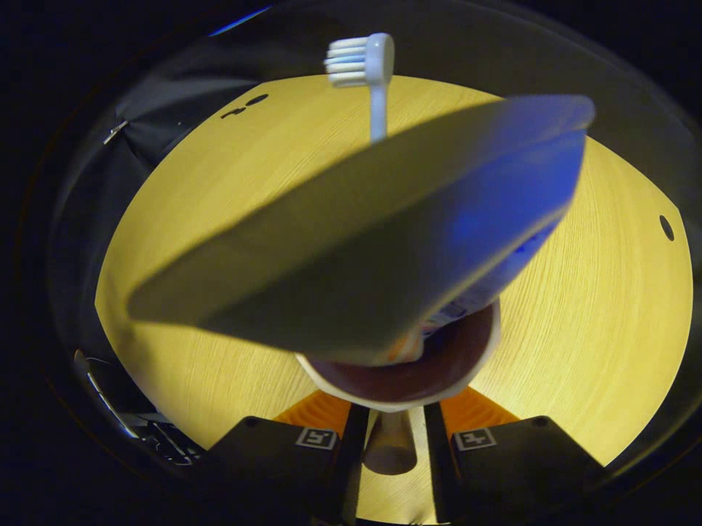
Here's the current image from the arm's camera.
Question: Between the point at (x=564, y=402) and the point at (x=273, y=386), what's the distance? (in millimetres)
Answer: around 257 mm

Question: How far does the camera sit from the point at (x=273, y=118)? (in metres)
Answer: around 0.30 m

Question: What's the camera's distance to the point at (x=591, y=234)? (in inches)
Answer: around 6 in

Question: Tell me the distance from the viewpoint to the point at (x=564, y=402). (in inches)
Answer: around 4 in

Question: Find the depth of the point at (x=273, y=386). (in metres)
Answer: around 0.17 m

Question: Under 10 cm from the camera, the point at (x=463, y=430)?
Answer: yep

